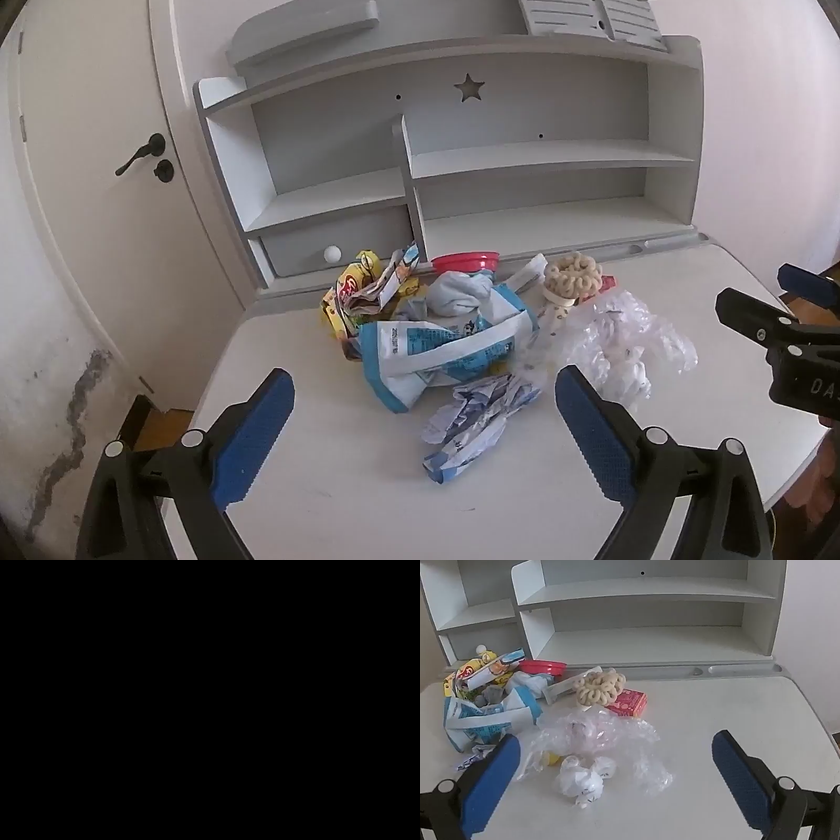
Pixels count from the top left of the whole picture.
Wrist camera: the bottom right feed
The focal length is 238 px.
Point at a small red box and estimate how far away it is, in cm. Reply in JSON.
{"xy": [630, 703], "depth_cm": 30.8}
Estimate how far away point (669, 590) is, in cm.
38.1
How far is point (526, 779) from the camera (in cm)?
23.6
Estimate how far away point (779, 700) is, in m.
0.299
